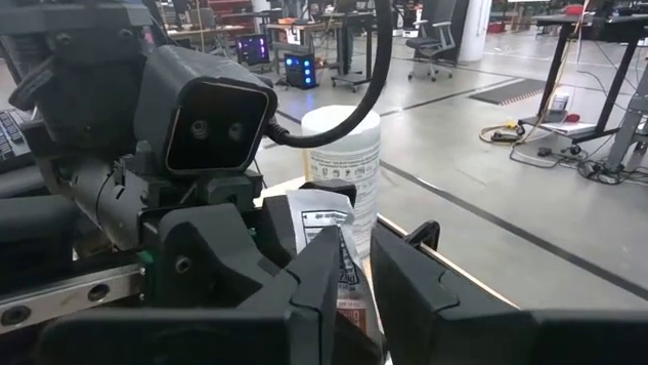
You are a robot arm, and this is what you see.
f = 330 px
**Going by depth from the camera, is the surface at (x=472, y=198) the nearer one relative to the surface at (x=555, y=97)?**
Yes

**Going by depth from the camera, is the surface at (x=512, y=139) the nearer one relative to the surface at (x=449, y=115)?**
Yes

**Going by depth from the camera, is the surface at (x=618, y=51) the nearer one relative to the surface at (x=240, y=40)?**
Yes

